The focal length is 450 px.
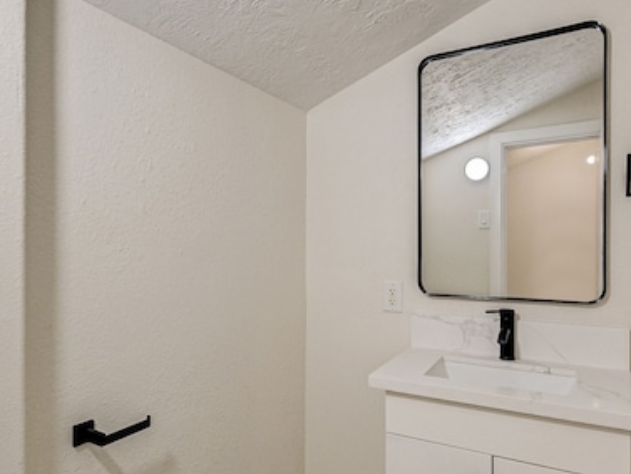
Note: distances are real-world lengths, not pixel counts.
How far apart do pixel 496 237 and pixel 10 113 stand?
150 centimetres

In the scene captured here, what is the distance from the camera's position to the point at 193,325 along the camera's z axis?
1.45 meters

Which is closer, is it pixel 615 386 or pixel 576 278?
pixel 615 386

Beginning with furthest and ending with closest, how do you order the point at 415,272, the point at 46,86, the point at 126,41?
the point at 415,272 > the point at 126,41 > the point at 46,86

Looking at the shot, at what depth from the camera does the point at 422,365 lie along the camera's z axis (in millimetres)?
1516

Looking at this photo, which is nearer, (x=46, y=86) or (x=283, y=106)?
(x=46, y=86)

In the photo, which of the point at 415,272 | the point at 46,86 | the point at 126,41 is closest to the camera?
the point at 46,86

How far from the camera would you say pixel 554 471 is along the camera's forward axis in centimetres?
115

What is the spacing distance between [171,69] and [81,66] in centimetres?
30

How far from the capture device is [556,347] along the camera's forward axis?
1.55 meters

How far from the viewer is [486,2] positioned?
1.76 meters

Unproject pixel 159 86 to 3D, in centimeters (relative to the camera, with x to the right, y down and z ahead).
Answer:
(-45, -43, 138)

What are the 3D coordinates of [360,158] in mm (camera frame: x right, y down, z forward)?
(193, -324, 1965)

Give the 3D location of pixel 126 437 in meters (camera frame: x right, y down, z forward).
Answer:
(-0.52, 0.56, 1.21)

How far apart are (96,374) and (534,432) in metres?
1.18

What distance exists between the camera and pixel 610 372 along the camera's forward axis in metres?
1.45

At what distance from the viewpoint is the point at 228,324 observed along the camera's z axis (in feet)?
5.23

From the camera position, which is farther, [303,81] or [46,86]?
[303,81]

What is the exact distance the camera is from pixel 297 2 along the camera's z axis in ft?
4.77

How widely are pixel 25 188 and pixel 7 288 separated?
0.23 m

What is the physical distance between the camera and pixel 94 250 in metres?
1.16

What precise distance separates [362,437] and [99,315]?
123 centimetres

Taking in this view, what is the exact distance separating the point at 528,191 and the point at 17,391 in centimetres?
163
